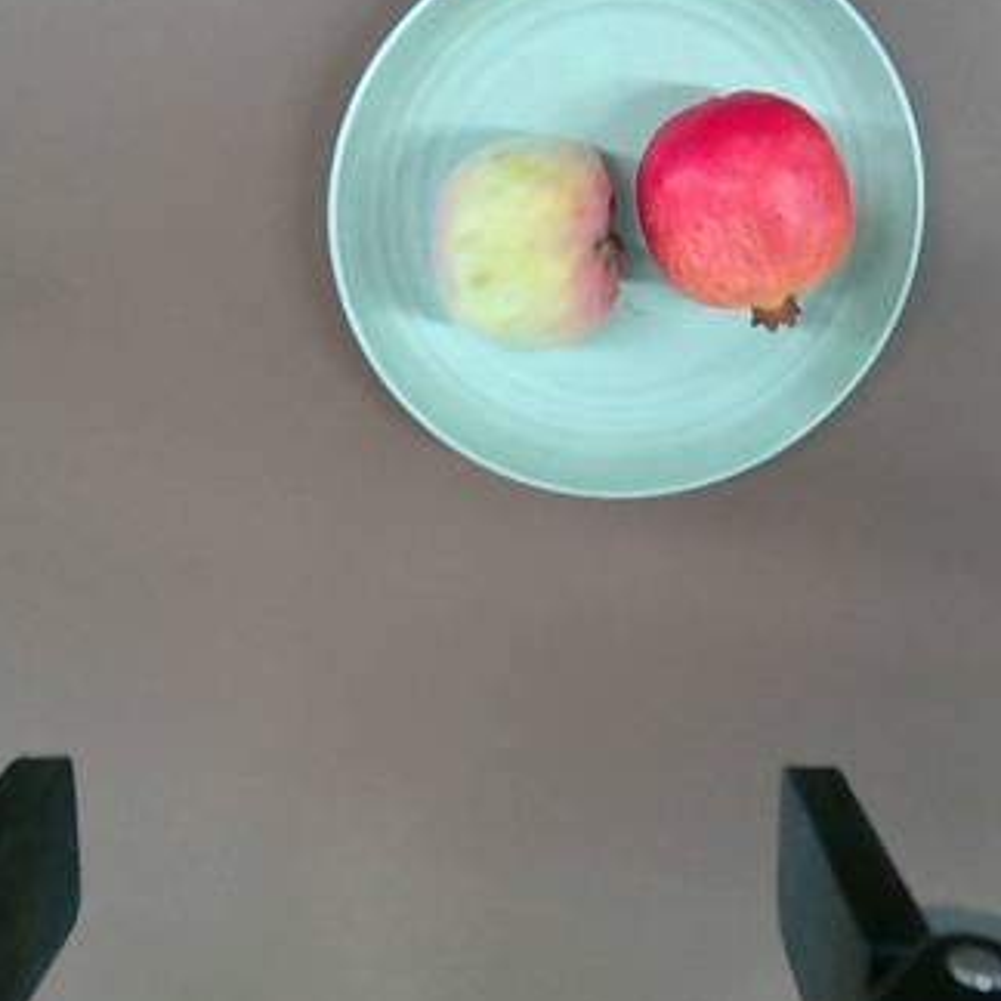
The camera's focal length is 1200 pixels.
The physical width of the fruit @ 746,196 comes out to 7.6 cm.
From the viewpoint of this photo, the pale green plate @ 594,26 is 45.1 cm away.
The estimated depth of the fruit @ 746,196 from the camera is 40.0 cm.
